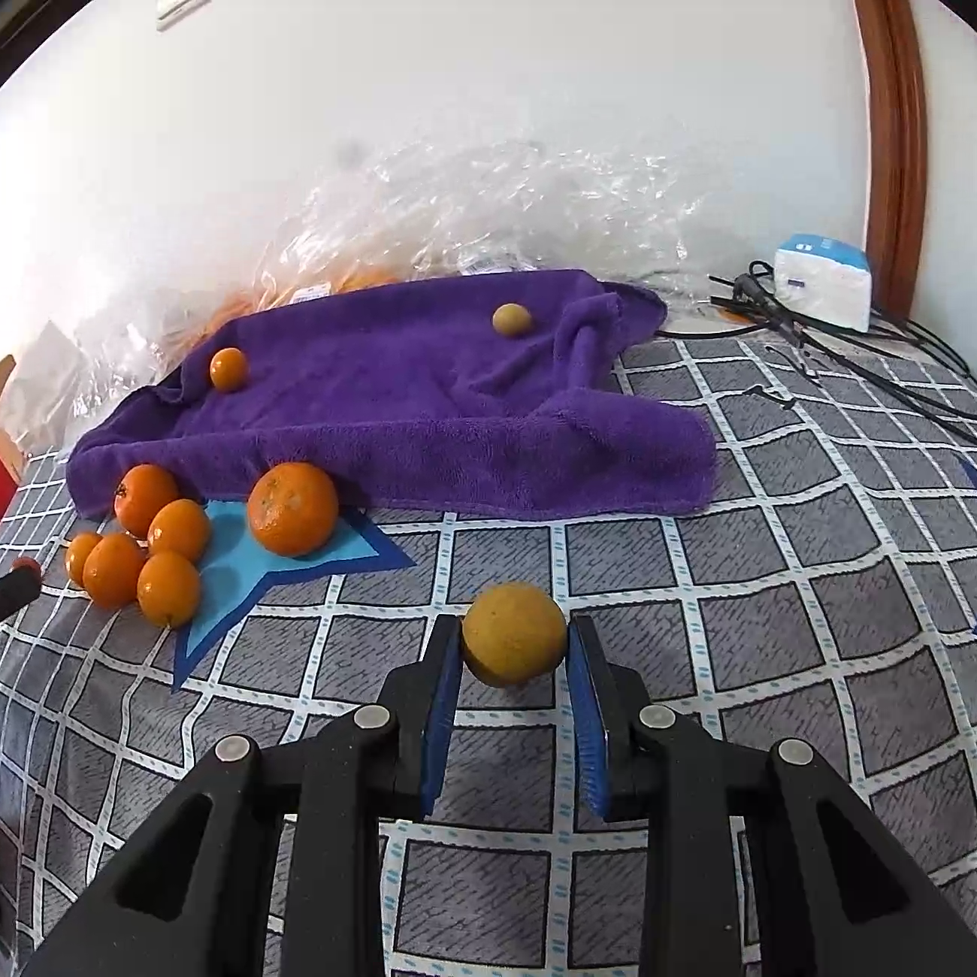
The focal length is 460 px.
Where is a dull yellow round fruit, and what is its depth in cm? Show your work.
Position in the image: (515, 633)
Edge pixels: (462, 637), (567, 631)
Span in pixels = √((567 - 462)² + (637 - 631)²) = 105 px
Physical span ≈ 2.5 cm
Distance = focal length · physical span / span in pixels = 460 · 2.5 / 105 = 11.0 cm
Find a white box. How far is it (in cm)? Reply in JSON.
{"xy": [825, 280], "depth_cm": 28.0}
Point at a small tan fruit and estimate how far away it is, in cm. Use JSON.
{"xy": [511, 318], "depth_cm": 28.4}
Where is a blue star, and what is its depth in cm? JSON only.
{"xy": [258, 579], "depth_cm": 17.4}
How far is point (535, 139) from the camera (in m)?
0.36
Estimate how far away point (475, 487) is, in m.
0.18
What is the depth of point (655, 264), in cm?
35.8
